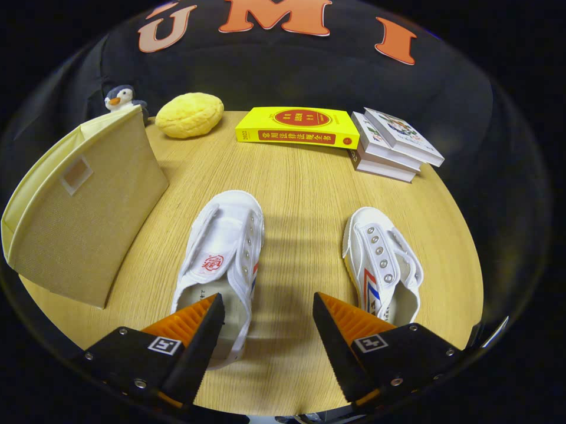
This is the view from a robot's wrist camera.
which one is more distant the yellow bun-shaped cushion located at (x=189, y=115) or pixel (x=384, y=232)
yellow bun-shaped cushion located at (x=189, y=115)
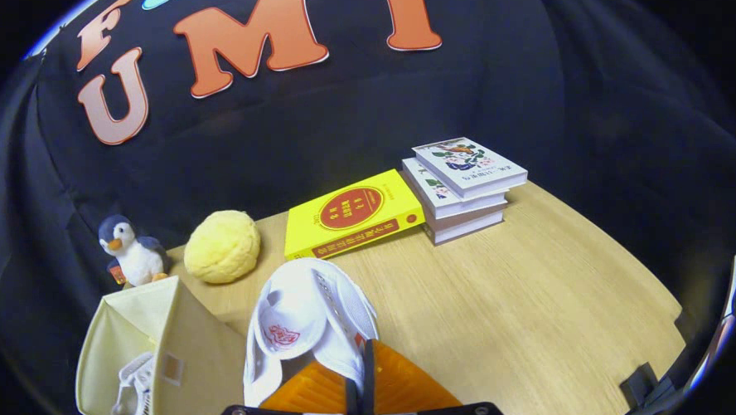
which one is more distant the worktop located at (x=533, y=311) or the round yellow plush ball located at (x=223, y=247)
round yellow plush ball
